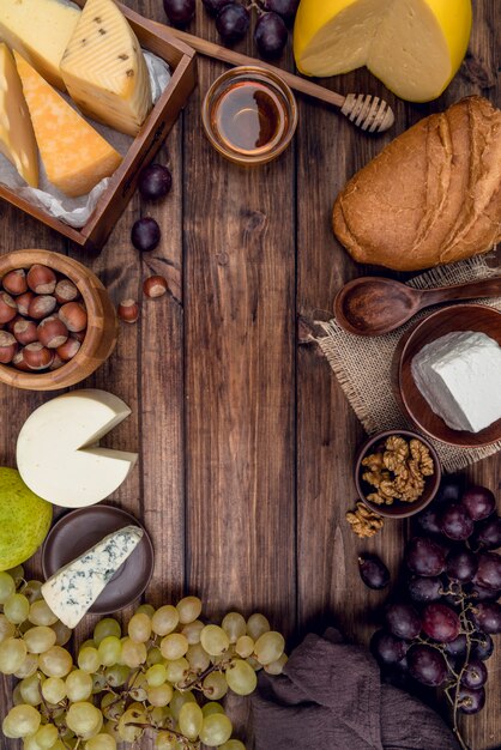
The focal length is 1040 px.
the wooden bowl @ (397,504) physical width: 6 cm.
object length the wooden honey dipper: 17 cm.
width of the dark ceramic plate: 8 cm.
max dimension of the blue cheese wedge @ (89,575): 8 cm.
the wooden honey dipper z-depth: 72 cm.
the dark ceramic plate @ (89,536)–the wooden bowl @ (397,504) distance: 22 cm.
